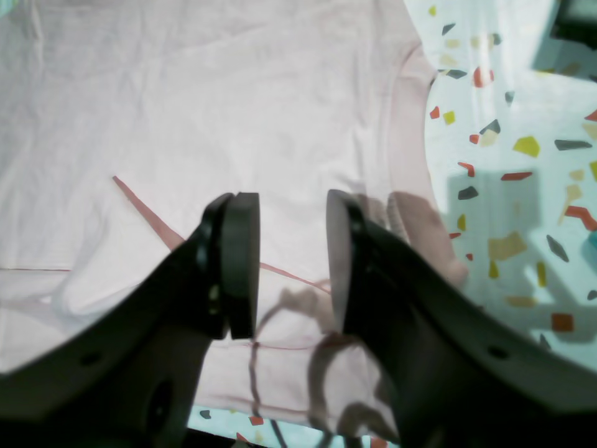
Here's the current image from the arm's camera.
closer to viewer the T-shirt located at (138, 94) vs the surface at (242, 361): The surface at (242, 361).
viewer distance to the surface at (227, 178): 254 millimetres.
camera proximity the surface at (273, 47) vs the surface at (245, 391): The surface at (245, 391).
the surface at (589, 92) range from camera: 204 millimetres.
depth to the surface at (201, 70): 277 millimetres.
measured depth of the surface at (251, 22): 274 millimetres.
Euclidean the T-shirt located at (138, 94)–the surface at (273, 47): 123 millimetres.
